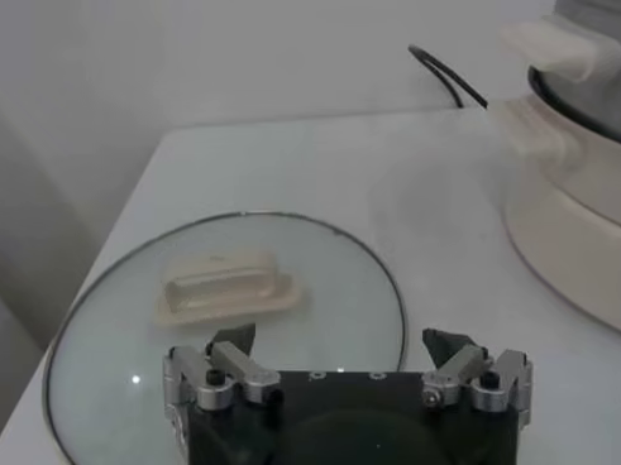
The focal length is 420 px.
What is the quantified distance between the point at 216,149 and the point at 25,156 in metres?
0.307

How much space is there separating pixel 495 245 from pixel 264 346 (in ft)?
0.790

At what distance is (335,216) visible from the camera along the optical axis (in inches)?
17.70

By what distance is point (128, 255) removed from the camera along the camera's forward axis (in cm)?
41.7

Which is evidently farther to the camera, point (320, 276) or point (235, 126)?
point (235, 126)

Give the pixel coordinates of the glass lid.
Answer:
(228, 316)

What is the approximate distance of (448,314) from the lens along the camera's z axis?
1.131 feet

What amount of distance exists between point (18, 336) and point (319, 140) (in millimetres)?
605

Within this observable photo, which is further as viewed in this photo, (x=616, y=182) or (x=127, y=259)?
(x=127, y=259)

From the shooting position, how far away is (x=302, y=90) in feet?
1.986

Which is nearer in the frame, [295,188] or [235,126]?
[295,188]

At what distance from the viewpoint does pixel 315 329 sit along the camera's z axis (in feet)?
1.101

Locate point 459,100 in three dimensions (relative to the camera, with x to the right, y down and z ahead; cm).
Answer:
(22.9, -20.2, 63.2)

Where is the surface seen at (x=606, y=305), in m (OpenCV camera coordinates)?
(0.224, 0.055, 0.308)

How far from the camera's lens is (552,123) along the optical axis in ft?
0.964

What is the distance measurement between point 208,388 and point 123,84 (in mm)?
555

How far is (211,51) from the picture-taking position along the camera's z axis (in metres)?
0.564

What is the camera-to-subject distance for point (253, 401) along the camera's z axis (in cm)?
14.6
